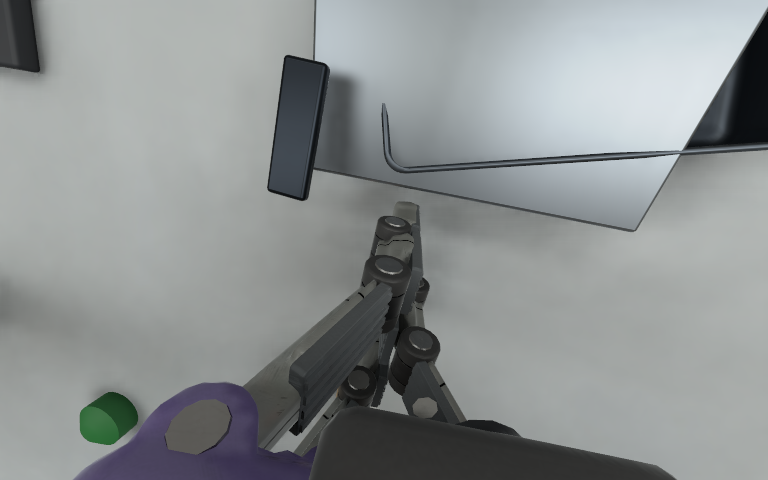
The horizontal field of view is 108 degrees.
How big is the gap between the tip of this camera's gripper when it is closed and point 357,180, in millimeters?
70

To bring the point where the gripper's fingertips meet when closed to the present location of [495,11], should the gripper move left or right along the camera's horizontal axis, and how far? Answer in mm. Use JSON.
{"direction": "right", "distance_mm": 35}

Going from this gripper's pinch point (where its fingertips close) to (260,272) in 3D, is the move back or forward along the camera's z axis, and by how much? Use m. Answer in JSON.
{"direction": "forward", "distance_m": 0.062}

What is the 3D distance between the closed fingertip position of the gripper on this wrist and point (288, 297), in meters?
0.104

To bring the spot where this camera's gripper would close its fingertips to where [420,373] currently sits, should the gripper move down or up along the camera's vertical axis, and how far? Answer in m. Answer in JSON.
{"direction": "down", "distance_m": 0.023}

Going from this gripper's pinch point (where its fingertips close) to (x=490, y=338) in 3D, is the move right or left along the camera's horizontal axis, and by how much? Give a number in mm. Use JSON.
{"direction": "right", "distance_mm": 68}

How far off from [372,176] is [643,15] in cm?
11.3

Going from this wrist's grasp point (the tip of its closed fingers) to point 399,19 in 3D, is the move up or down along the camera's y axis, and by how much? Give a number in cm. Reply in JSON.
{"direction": "up", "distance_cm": 10.6}

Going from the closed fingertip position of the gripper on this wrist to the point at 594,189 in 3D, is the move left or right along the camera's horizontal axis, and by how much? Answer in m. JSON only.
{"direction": "right", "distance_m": 0.085}

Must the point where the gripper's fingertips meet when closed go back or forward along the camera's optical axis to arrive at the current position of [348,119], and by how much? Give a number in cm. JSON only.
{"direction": "back", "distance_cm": 2.3}

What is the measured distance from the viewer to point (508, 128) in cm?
11.8

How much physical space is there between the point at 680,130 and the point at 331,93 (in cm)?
13.9

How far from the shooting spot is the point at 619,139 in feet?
0.366

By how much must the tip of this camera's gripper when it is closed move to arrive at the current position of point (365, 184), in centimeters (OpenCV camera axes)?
(-1.8, -5.6, 3.2)

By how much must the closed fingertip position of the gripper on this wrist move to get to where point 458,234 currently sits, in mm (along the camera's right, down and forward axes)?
(42, -23, 29)

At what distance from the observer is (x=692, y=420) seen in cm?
18.3

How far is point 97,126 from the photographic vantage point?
0.689 feet

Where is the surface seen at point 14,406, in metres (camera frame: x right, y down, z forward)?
(-0.410, 0.185, 0.313)

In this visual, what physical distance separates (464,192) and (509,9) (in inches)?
2.71

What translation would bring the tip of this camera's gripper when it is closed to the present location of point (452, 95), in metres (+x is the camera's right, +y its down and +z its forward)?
(0.023, -0.079, -0.036)
